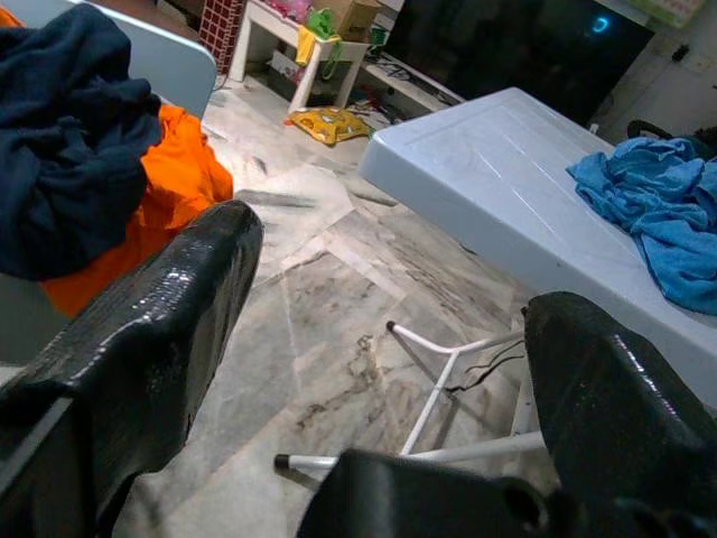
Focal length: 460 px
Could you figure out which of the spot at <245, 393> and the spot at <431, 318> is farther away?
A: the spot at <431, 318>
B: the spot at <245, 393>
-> A
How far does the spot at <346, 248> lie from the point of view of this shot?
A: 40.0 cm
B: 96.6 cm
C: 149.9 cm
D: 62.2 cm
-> C
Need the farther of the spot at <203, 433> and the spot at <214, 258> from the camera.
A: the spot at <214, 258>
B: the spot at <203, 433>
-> B
